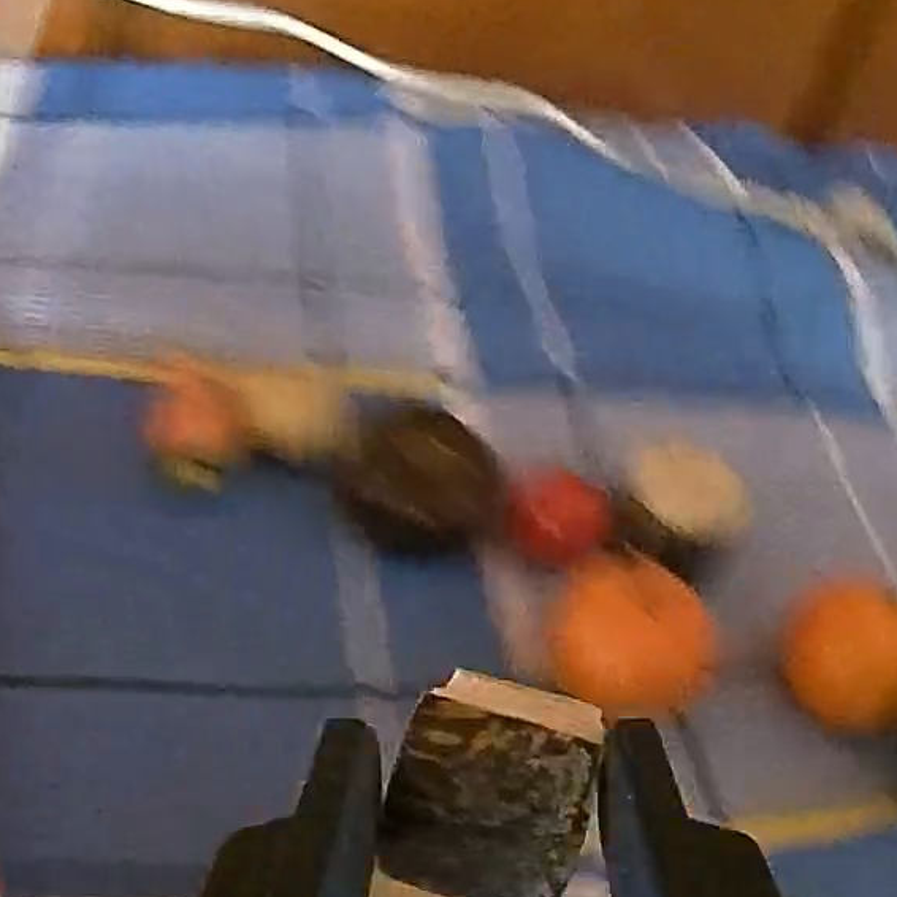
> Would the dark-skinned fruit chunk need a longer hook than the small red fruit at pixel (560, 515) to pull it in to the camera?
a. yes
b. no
b. no
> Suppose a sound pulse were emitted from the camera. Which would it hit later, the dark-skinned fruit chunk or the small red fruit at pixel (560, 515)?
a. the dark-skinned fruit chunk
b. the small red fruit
b. the small red fruit
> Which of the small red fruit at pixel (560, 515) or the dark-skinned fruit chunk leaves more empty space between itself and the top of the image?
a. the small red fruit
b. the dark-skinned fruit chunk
b. the dark-skinned fruit chunk
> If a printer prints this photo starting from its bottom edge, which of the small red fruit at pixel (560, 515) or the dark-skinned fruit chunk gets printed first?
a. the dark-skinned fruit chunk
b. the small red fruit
a. the dark-skinned fruit chunk
